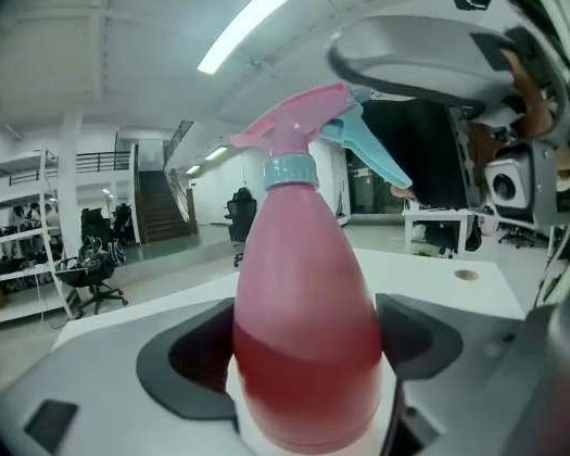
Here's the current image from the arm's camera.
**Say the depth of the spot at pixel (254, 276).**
6.3 centimeters

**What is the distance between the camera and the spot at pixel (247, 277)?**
6.5 centimeters

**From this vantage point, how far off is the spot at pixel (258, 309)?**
5.9 centimeters

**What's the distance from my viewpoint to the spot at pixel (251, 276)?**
6.4 centimeters

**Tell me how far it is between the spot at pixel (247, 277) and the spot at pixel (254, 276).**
0.5 centimeters

